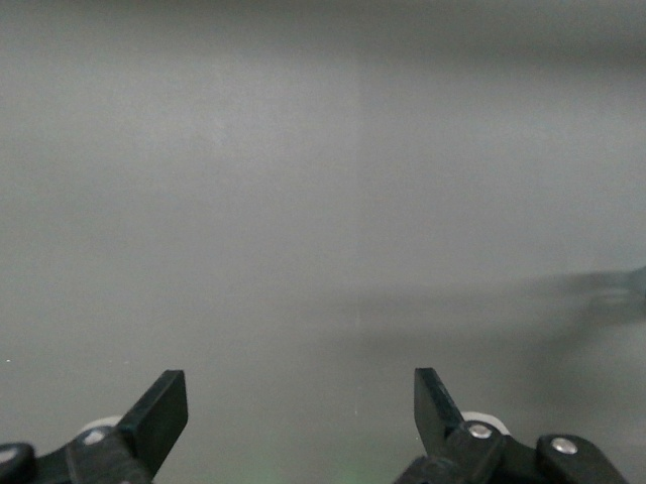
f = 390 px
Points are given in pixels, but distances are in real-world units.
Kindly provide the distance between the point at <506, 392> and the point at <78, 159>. As the crow flies, the point at <506, 392> to the point at <78, 159> is 792 millimetres.
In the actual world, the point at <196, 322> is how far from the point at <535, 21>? distance from the point at <196, 322> to the point at <535, 21> is roughly 703 millimetres
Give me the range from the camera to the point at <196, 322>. In camera coordinates, the point at <196, 322> has a depth of 632 millimetres.
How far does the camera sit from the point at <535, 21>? The point at <535, 21> is at a depth of 586 millimetres.
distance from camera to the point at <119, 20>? The picture puts the point at <119, 20> at a depth of 565 millimetres.
